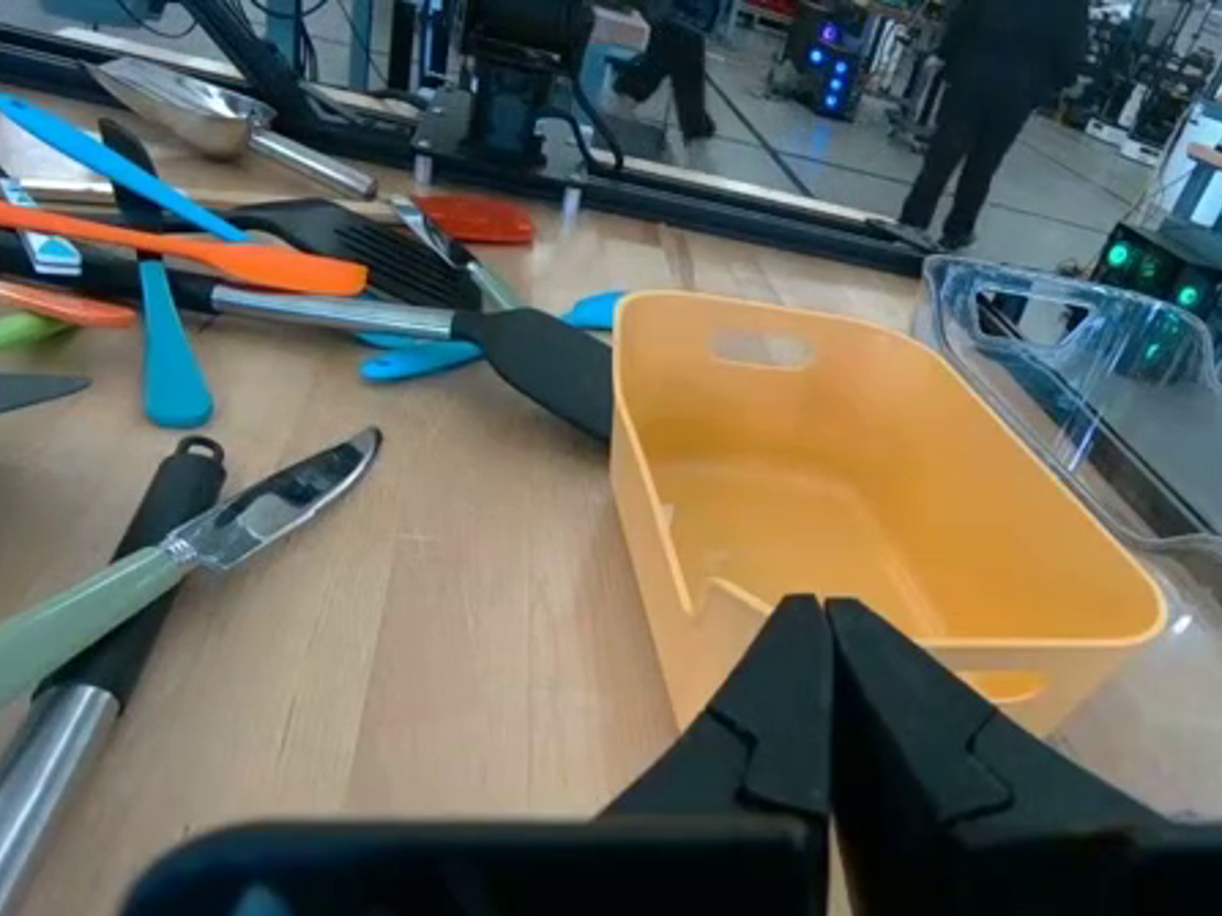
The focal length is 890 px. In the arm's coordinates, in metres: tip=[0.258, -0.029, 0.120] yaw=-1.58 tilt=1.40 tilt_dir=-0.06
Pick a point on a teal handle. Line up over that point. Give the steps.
Teal handle: pixel (176, 386)
Spot straight below the gripper: below the image
Error right in the image ≈ -0.203 m
Error up in the image ≈ 0.225 m
Image right, in the arm's axes = (cos(yaw), sin(yaw)) = (cos(-1.58), sin(-1.58)) = (-0.009, -1.000)
Image up, in the arm's axes = (-sin(yaw), cos(yaw)) = (1.000, -0.009)
Move = error right * image right + error up * image up = -0.203 * (-0.009, -1.000) + 0.225 * (1.000, -0.009) = (0.227, 0.201) m
Target = tip + move = (0.258, -0.029) + (0.227, 0.201) = (0.485, 0.172) m
Length of the move = sqrt(0.227^2 + 0.201^2) = 0.303 m
Lined up before moving (within 0.02 m)? 0.303 >= 0.02, so no
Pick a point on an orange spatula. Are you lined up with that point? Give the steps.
Orange spatula: pixel (277, 269)
Spot straight below the gripper: below the image
Error right in the image ≈ -0.200 m
Error up in the image ≈ 0.305 m
Image right, in the arm's axes = (cos(yaw), sin(yaw)) = (cos(-1.58), sin(-1.58)) = (-0.009, -1.000)
Image up, in the arm's axes = (-sin(yaw), cos(yaw)) = (1.000, -0.009)
Move = error right * image right + error up * image up = -0.200 * (-0.009, -1.000) + 0.305 * (1.000, -0.009) = (0.307, 0.197) m
Target = tip + move = (0.258, -0.029) + (0.307, 0.197) = (0.565, 0.168) m
Length of the move = sqrt(0.307^2 + 0.197^2) = 0.365 m
Lined up (within 0.02 m)? 0.365 >= 0.02, so no
